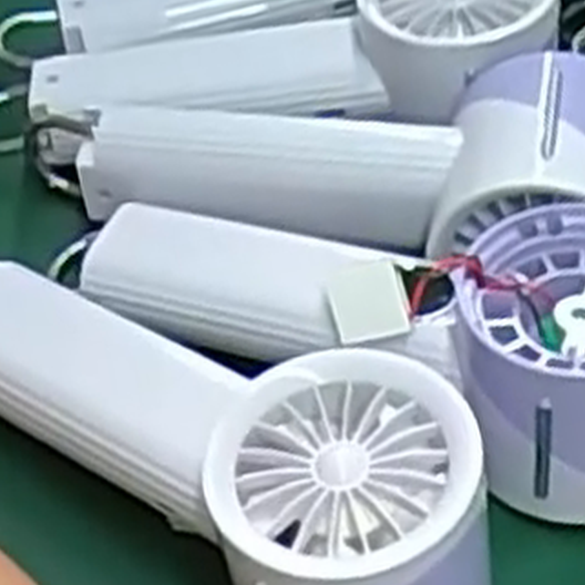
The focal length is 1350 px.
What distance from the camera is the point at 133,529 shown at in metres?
0.356

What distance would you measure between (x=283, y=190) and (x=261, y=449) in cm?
11.6

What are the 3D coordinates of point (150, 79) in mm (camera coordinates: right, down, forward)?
(-47, -70, 446)

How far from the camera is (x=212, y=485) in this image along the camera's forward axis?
1.003 feet

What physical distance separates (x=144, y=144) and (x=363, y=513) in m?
0.165

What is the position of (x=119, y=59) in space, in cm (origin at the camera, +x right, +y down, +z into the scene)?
(-5.8, -7.8, 45.6)

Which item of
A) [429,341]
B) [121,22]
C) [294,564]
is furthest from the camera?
[121,22]

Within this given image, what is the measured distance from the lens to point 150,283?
0.391 metres

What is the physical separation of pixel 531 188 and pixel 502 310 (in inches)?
1.48

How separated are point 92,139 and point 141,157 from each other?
19 mm

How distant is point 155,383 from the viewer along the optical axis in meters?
0.341

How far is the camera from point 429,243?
38.4cm

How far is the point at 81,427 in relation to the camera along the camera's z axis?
0.341 meters

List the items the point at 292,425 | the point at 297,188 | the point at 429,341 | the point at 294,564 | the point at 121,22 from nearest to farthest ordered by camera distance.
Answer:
the point at 294,564 < the point at 292,425 < the point at 429,341 < the point at 297,188 < the point at 121,22

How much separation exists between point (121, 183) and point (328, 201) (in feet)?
0.209

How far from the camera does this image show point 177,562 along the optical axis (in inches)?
13.74

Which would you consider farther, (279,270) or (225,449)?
(279,270)

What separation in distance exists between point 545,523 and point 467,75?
0.449ft

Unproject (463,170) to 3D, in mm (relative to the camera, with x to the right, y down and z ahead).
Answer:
(48, -34, 381)

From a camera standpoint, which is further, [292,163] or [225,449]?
[292,163]

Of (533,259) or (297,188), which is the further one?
(297,188)

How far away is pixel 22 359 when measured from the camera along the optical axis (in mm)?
361

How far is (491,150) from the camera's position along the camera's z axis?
379mm
